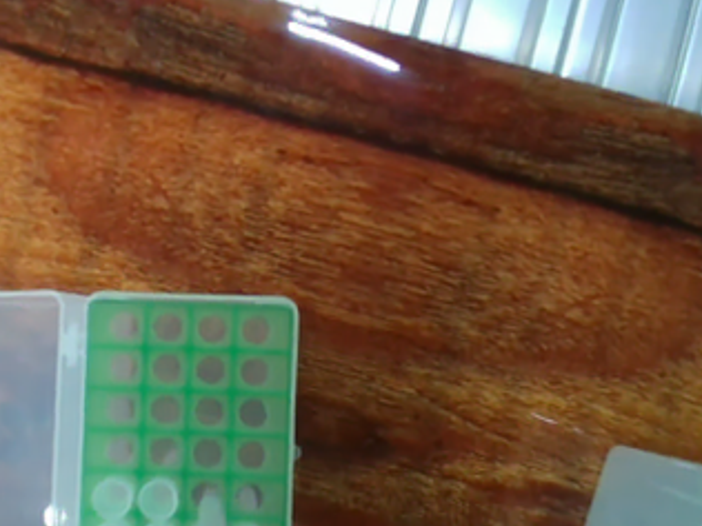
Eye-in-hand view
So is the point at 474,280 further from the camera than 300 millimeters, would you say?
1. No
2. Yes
2
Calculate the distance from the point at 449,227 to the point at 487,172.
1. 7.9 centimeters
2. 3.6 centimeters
2
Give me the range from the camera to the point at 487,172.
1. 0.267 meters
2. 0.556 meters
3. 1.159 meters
2
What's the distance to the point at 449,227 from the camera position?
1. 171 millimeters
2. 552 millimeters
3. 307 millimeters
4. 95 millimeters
2
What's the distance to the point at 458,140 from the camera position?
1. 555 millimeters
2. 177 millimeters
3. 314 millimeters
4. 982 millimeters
1
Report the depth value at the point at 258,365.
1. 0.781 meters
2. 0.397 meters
2
